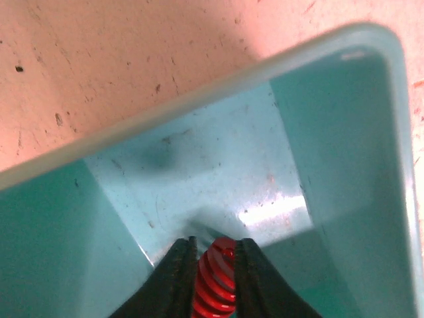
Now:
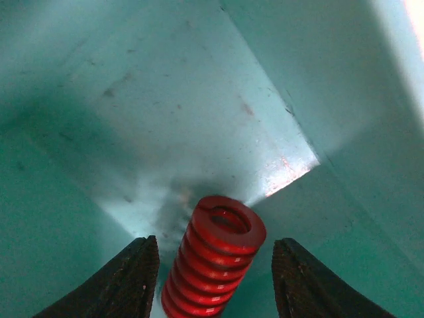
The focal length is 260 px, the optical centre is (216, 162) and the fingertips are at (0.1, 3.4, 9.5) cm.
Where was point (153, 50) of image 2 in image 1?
[214, 118]
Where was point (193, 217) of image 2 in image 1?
[208, 253]
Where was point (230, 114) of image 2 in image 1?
[257, 178]
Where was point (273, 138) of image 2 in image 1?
[283, 203]
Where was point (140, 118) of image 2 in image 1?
[185, 165]
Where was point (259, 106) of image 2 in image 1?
[280, 178]
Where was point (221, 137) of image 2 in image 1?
[244, 194]
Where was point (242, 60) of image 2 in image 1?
[278, 143]
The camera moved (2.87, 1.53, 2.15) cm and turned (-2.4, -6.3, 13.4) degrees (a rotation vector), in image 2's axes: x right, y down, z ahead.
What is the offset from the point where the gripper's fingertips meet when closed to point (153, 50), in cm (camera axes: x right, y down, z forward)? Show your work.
Same point in image 1: (214, 118)
Lens distortion: small
Corrected for the turn = (214, 118) rotated by (2.4, 6.3, -13.4) degrees = (231, 105)
Shift in x = 231 − 153 = 78 px
Pixels from centre = 231 − 216 = 15 px
Depth = (focal length × move right − pixels from centre × move ahead) / shift = (260 × 2.87 − 15 × 2.15) / 78 = (746.2 − 32.25) / 78 = 713.95 / 78 = 9.2 cm
Right of the camera = (x − centre x) × depth / focal length = (153 − 216) × 9.2 / 260 = -2.2 cm
Down from the camera = (y − centre y) × depth / focal length = (50 − 162) × 9.2 / 260 = -4.0 cm
From the fingertips = (right, down, depth) − fingertips = (-2.2, -4.0, 9.2) − (0.1, 3.4, 9.5) = (-2.3, -7.4, -0.3) cm
Would closing now pinch that exact spot? no
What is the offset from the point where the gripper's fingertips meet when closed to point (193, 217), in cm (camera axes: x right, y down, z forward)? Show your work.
Same point in image 1: (208, 253)
Lens distortion: small
Corrected for the turn = (208, 253) rotated by (2.4, 6.3, -13.4) degrees = (256, 238)
Shift in x = 256 − 193 = 63 px
Pixels from centre = 256 − 216 = 40 px
Depth = (focal length × move right − pixels from centre × move ahead) / shift = (260 × 2.87 − 40 × 2.15) / 63 = (746.2 − 86) / 63 = 660.2 / 63 = 10.5 cm
Right of the camera = (x − centre x) × depth / focal length = (193 − 216) × 10.5 / 260 = -0.9 cm
Down from the camera = (y − centre y) × depth / focal length = (217 − 162) × 10.5 / 260 = 2.2 cm
From the fingertips = (right, down, depth) − fingertips = (-0.9, 2.2, 10.5) − (0.1, 3.4, 9.5) = (-1.0, -1.2, 1.0) cm
Would closing now pinch that exact spot? maybe
